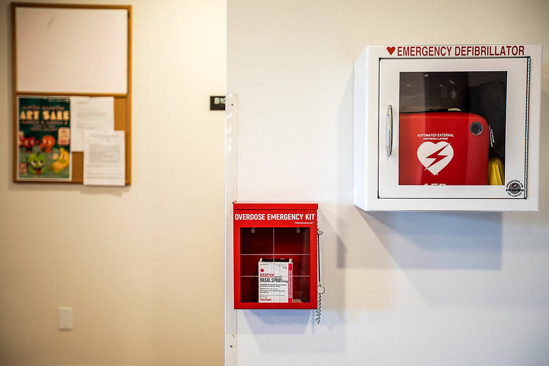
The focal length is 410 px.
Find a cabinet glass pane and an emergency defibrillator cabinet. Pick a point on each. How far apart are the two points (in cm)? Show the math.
Cabinet glass pane: at (452, 127), depth ≈ 88.6 cm
Emergency defibrillator cabinet: at (447, 128), depth ≈ 88.6 cm
Offset across the image ≈ 1.0 cm
Depth offset = 88.6 − 88.6 = 0.0 cm
Distance = √(offset across the image² + depth offset²) = √(1.0² + 0.0²) = 1.0 cm
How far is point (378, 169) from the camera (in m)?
0.89
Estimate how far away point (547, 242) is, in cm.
103.1
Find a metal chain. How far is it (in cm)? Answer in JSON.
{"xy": [320, 283], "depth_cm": 103.0}
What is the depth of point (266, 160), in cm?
103.6
